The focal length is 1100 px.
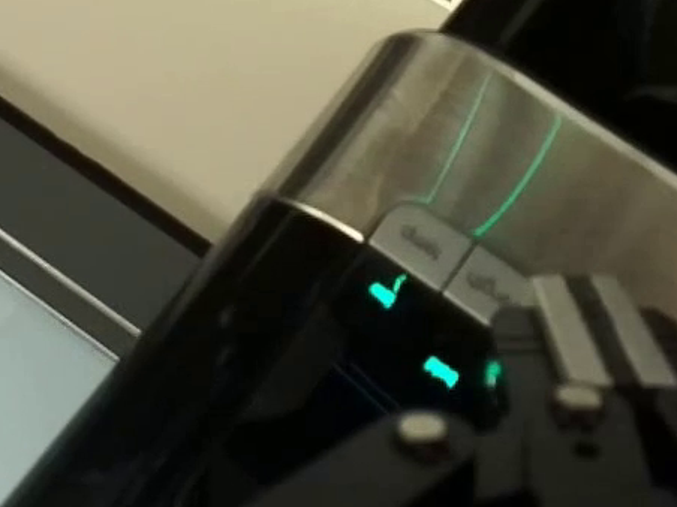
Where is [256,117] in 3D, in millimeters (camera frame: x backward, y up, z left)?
(-611, 76, 45)

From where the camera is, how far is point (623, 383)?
136 millimetres

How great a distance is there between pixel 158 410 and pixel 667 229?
0.10 m

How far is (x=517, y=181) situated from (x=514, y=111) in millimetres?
15

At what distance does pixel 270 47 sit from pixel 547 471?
53.1 cm

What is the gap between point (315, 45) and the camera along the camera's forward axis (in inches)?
24.39

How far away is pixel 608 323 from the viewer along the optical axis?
151mm

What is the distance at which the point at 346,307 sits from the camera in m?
0.20

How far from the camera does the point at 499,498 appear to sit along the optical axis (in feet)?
0.40

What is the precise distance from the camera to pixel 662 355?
0.471 ft

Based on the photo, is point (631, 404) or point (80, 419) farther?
point (80, 419)

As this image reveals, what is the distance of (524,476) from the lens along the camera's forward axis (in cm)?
12.1

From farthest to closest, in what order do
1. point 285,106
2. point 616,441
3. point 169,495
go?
1. point 285,106
2. point 169,495
3. point 616,441

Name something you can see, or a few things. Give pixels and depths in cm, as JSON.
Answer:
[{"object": "grey button", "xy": [490, 278], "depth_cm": 19.3}]

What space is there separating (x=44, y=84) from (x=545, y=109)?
47.4cm

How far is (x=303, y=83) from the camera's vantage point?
2.015ft

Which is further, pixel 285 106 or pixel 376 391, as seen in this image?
pixel 285 106

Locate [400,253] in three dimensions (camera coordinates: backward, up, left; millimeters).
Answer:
(-195, 0, -11)
